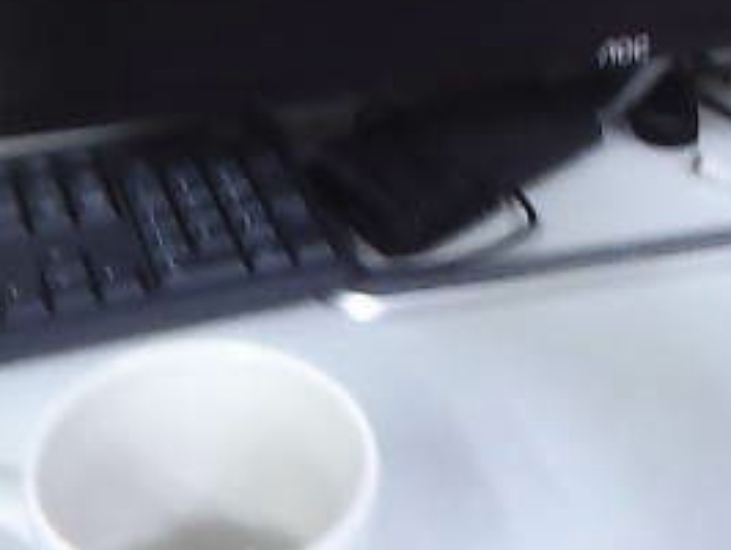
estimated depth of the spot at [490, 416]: 49 centimeters
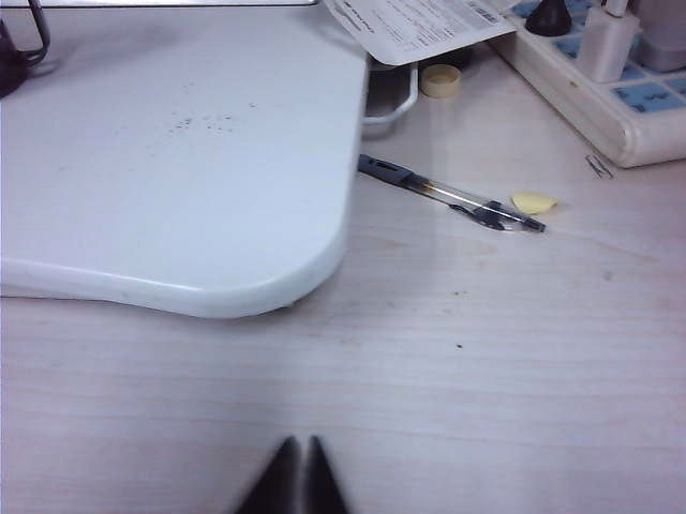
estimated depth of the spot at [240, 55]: 34 centimeters
